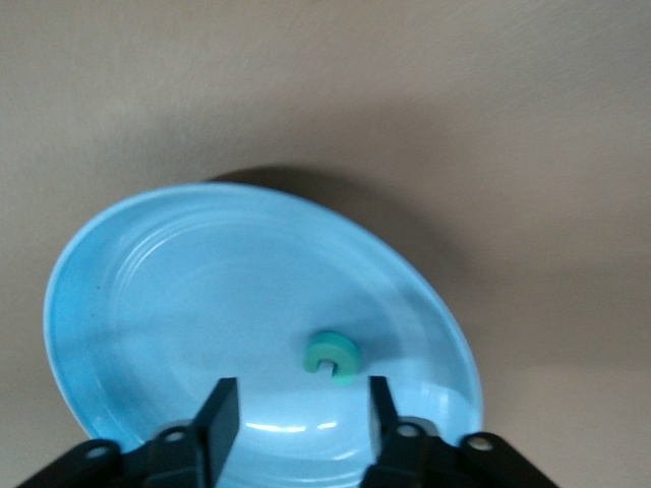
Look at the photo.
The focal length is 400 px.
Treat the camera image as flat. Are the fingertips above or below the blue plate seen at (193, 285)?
Below

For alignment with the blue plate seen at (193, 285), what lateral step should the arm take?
Left 2.0 in

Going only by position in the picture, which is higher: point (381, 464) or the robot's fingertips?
The robot's fingertips

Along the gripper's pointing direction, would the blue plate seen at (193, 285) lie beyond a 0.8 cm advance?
Yes

